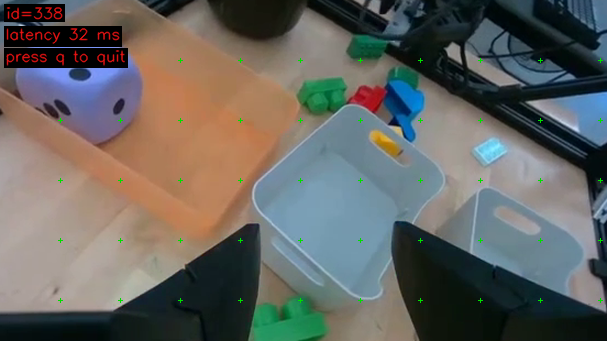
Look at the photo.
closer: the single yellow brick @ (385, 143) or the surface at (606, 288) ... The single yellow brick @ (385, 143)
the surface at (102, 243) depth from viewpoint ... 12in
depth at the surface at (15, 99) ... 11in
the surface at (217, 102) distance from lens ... 18in
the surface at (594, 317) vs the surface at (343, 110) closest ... The surface at (594, 317)
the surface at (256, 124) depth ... 18in
